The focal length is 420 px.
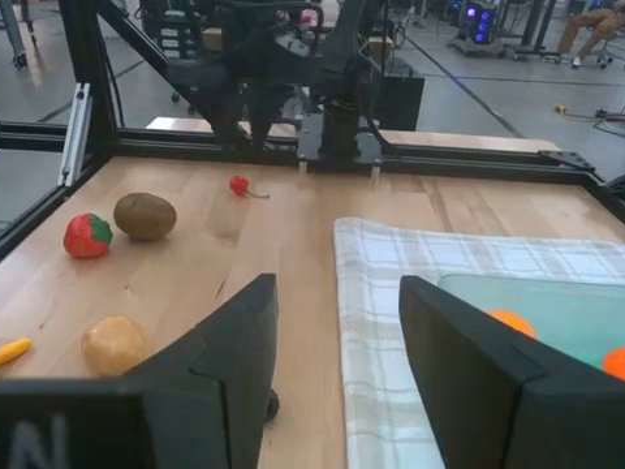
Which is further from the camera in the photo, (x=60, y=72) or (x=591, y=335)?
(x=60, y=72)

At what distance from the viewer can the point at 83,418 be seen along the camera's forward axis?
0.108 ft

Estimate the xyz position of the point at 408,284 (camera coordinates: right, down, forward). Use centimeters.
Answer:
(2.3, 1.2, 10.2)

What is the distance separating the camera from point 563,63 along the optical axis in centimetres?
495.2

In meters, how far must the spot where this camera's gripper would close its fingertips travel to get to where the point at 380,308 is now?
0.283

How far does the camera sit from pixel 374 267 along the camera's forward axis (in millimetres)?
431

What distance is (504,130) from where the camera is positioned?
3266mm

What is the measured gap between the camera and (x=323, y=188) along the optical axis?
0.584m

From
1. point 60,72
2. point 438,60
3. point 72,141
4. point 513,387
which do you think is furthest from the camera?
point 438,60

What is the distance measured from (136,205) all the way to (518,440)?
0.432m

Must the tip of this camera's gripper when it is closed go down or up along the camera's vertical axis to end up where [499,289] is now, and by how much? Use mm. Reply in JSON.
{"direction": "down", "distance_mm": 24}

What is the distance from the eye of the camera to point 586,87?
14.044 ft

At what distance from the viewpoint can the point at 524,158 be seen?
670mm

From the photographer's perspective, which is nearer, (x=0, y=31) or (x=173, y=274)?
(x=173, y=274)

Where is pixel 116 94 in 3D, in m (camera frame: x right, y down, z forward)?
(-0.298, -0.213, 0.622)

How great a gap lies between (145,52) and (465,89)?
4.134 metres

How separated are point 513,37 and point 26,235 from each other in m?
5.771

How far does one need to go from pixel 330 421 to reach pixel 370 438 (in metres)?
0.029

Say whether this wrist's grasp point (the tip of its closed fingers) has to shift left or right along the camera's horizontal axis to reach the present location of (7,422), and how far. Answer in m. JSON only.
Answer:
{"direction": "left", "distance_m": 0.030}

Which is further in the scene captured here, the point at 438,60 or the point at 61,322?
the point at 438,60

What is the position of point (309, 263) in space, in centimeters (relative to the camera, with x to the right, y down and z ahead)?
(-0.4, 3.0, 44.1)

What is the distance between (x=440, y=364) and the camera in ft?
0.275

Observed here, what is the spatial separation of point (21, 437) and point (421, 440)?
298mm

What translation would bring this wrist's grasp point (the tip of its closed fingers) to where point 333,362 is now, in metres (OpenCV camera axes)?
(0.011, 0.084, 0.225)

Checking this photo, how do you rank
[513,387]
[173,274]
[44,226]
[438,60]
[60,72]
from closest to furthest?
[513,387], [173,274], [44,226], [60,72], [438,60]

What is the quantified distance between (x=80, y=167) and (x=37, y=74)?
370.9cm

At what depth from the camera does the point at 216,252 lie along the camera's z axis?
0.445 meters
